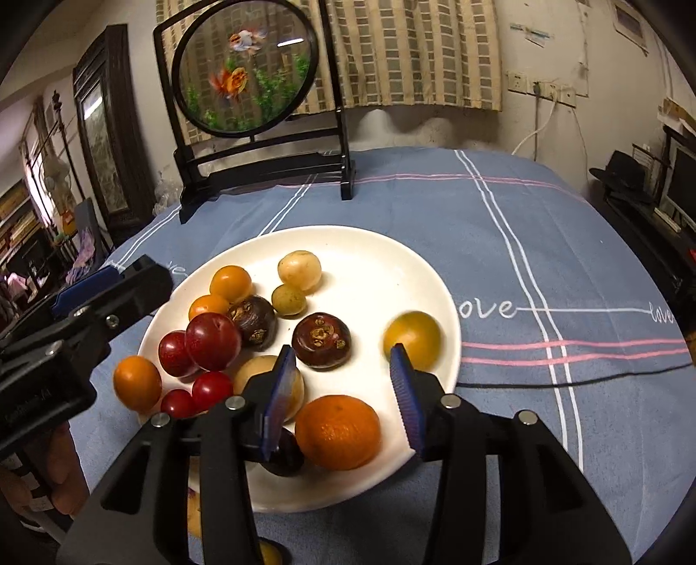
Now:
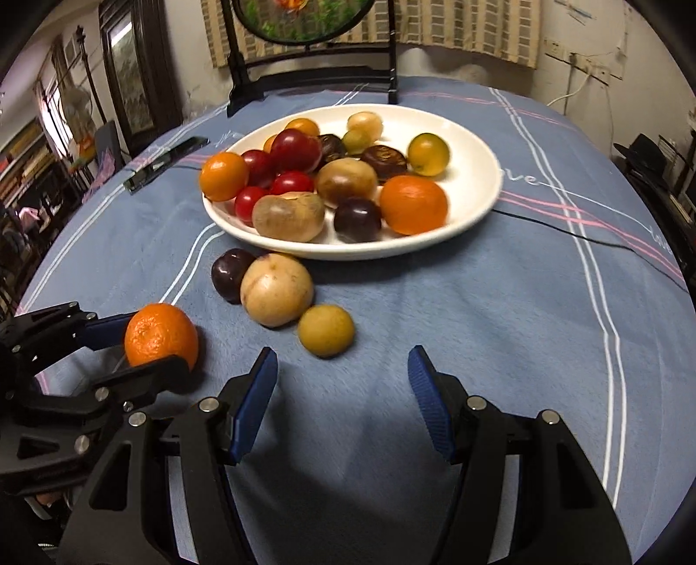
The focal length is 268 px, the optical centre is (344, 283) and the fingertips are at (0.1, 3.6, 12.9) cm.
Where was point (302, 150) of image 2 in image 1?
[215, 347]
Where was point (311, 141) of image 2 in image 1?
[223, 333]
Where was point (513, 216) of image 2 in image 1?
[481, 387]
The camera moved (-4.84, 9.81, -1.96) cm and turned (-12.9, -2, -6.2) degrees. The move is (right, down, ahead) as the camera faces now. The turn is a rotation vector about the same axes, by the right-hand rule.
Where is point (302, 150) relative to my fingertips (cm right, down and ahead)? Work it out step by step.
In image 1: (215, 347)
Lens distortion: too large to triangulate
Estimated depth ≈ 18.4 cm
Right of the camera ≈ -3.2 cm
Down from the camera ≈ -10.1 cm
From the fingertips = (right, down, depth) - fingertips = (-3.2, -10.1, 18.4) - (0.1, 3.6, 12.9) = (-3.3, -13.7, 5.5) cm
Between the fingers? no
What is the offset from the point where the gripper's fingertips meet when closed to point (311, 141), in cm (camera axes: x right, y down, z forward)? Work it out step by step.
In image 1: (223, 333)
Lens distortion: too large to triangulate
Estimated depth ≈ 18.6 cm
Right of the camera ≈ -2.6 cm
Down from the camera ≈ -11.1 cm
From the fingertips = (right, down, depth) - fingertips = (-2.6, -11.1, 18.6) - (0.1, 3.6, 12.9) = (-2.7, -14.7, 5.7) cm
Between the fingers? no
